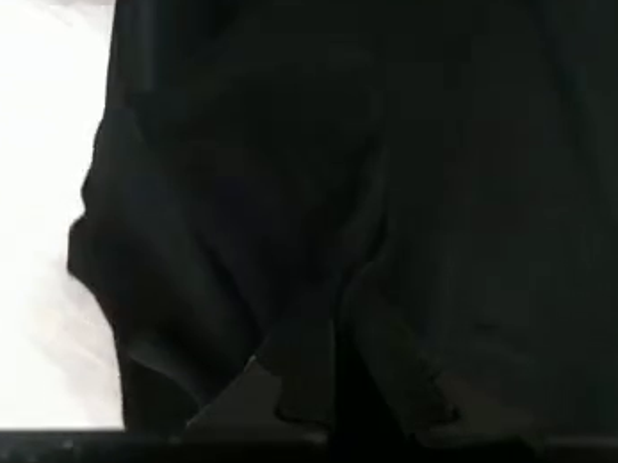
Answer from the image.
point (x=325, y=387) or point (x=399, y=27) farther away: point (x=399, y=27)
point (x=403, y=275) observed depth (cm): 22.6
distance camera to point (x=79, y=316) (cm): 20.5
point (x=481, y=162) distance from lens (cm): 23.3
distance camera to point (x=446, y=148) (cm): 23.0
